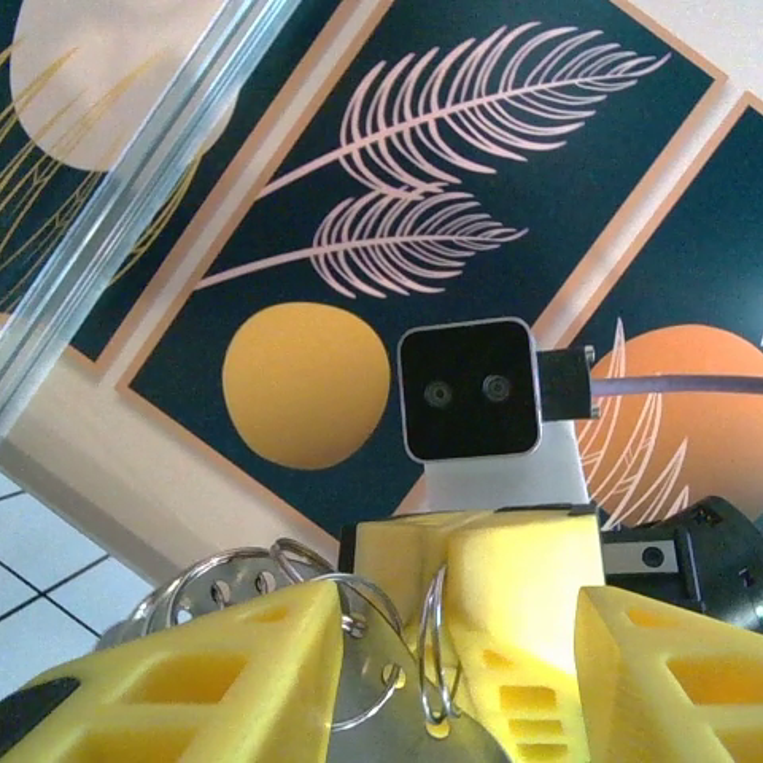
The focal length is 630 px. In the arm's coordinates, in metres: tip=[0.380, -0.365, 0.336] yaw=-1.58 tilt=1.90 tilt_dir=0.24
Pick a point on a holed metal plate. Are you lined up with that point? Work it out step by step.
Holed metal plate: pixel (348, 700)
Going straight down, the gripper lands at: (457, 613)
Offset right in the picture: about -0.004 m
Offset up in the picture: about 0.009 m, after correcting for the viewing angle (in raw pixels, the point is below the landing spot)
Picture right, in the arm's axes = (cos(yaw), sin(yaw)) = (cos(-1.58), sin(-1.58)) = (-0.009, -1.000)
Picture up, in the arm's axes = (-sin(yaw), cos(yaw)) = (1.000, -0.009)
Move = offset right * picture right + offset up * picture up = -0.004 * (-0.009, -1.000) + 0.009 * (1.000, -0.009) = (0.009, 0.004) m
Goal = tip + move = (0.380, -0.365) + (0.009, 0.004) = (0.389, -0.361) m
Length of the move = sqrt(0.009^2 + 0.004^2) = 0.010 m
Lined up (within 0.02 m)? 0.010 < 0.02, so yes
